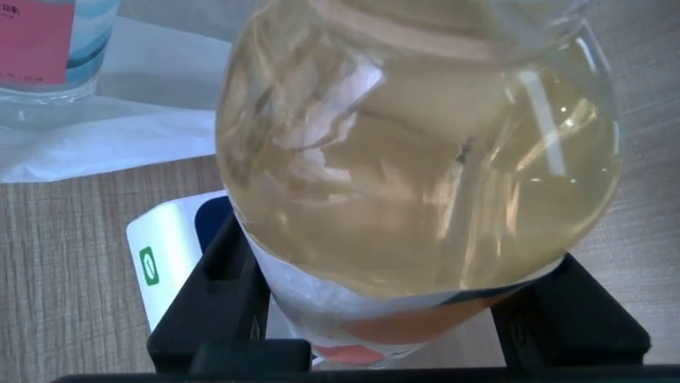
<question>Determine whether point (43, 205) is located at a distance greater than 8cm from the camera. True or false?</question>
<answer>True.</answer>
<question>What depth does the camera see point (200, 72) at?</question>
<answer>Around 22.8cm.</answer>
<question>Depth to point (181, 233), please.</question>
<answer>Around 15.6cm.</answer>
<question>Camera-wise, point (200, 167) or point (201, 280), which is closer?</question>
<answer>Point (201, 280).</answer>
